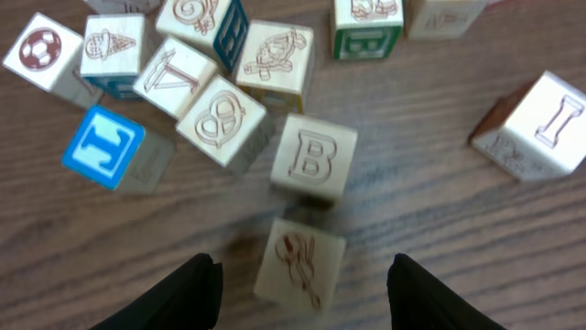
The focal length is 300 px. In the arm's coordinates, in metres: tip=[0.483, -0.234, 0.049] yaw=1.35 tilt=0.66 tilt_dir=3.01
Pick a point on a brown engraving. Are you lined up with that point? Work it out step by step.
Brown engraving: at (299, 261)
Spot straight below the gripper: (295, 262)
Gap right in the image ≈ 0.002 m
Gap up in the image ≈ 0.000 m
Image right, in the arm's axes = (cos(yaw), sin(yaw)) = (cos(1.35), sin(1.35)) = (0.219, 0.976)
Image up, in the arm's axes = (-sin(yaw), cos(yaw)) = (-0.976, 0.219)
Move = gap right × image right + gap up × image up = 0.002 × (0.219, 0.976) + 0.000 × (-0.976, 0.219) = (0.000, 0.002) m
Goal = tip + move = (0.483, -0.234) + (0.000, 0.002) = (0.483, -0.232) m
Distance to move = √(0.000² + 0.002²) = 0.002 m
Lined up (within 0.02 m)? 0.002 < 0.02, so yes
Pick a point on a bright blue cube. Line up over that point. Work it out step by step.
Bright blue cube: at (103, 146)
Spot straight below the gripper: (295, 262)
Gap right in the image ≈ -0.084 m
Gap up in the image ≈ 0.048 m
Image right, in the arm's axes = (cos(yaw), sin(yaw)) = (cos(1.35), sin(1.35)) = (0.219, 0.976)
Image up, in the arm's axes = (-sin(yaw), cos(yaw)) = (-0.976, 0.219)
Move = gap right × image right + gap up × image up = -0.084 × (0.219, 0.976) + 0.048 × (-0.976, 0.219) = (-0.065, -0.071) m
Goal = tip + move = (0.483, -0.234) + (-0.065, -0.071) = (0.418, -0.305) m
Distance to move = √((-0.065)² + (-0.071)²) = 0.096 m
Lined up before moving (within 0.02 m)? 0.096 ≥ 0.02, so no
